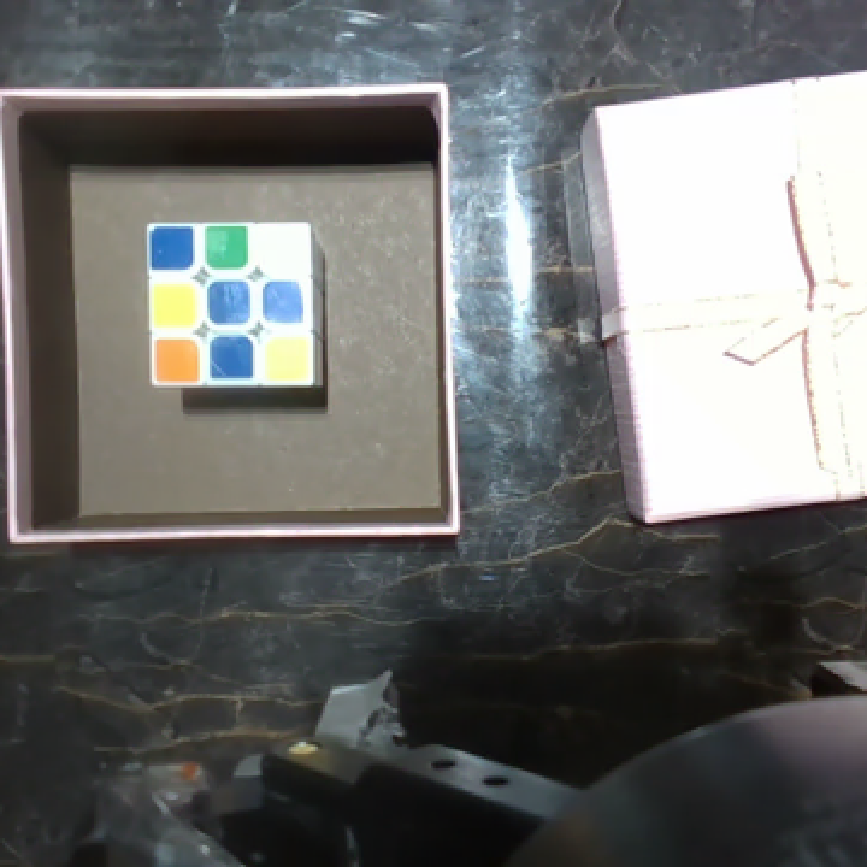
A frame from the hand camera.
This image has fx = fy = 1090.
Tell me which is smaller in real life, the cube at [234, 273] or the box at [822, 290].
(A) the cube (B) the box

A

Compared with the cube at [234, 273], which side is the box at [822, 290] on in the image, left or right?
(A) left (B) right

B

